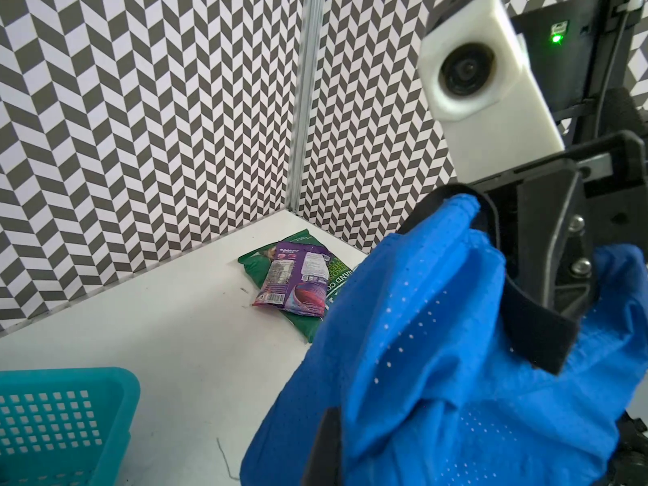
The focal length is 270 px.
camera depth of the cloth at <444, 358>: 6.9 cm
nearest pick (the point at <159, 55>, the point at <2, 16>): The point at <2, 16>
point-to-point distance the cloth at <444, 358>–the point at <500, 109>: 11.9 cm
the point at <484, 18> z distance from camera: 10.9 cm
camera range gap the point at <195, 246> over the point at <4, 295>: 23.8 cm
